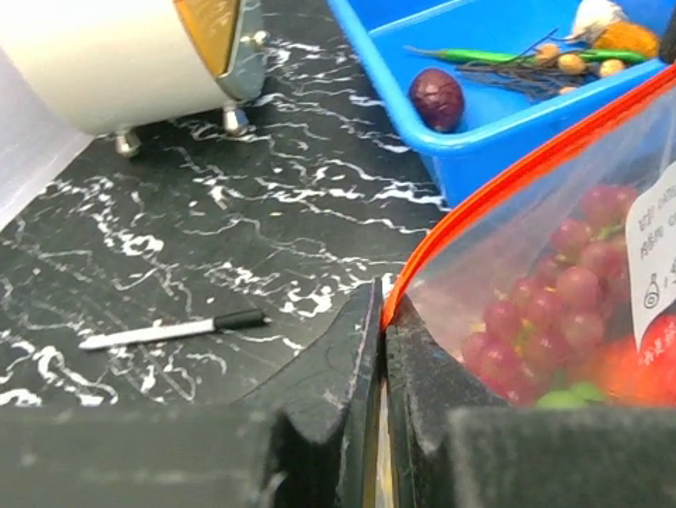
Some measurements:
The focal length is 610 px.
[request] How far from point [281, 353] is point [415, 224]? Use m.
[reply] Close to 0.158 metres.
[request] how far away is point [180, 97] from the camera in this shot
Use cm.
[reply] 59.4 centimetres.
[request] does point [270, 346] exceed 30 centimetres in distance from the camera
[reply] Yep
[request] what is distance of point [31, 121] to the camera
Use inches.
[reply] Roughly 27.2 inches from the viewpoint.
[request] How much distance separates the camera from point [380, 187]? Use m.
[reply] About 0.566 metres from the camera.
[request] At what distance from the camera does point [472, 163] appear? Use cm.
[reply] About 43.3 centimetres from the camera.
